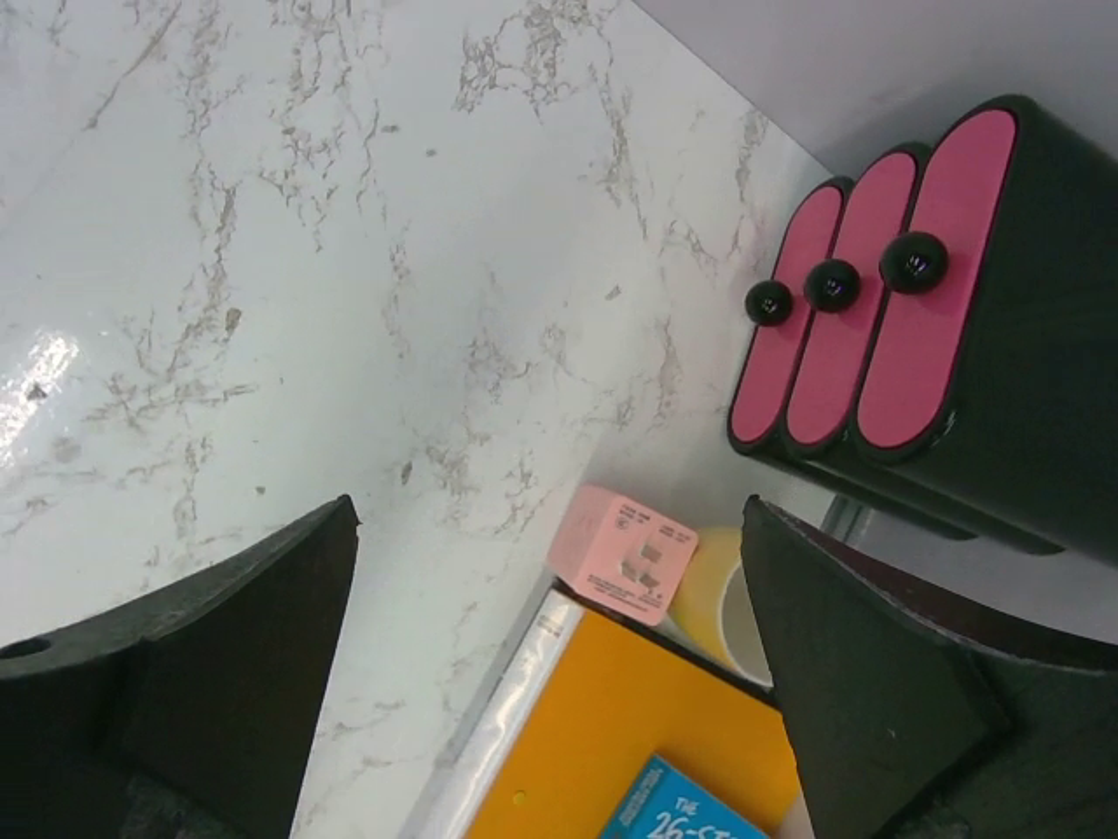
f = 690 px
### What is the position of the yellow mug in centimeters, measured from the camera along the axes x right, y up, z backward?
(8.2, -10.0, -35.9)

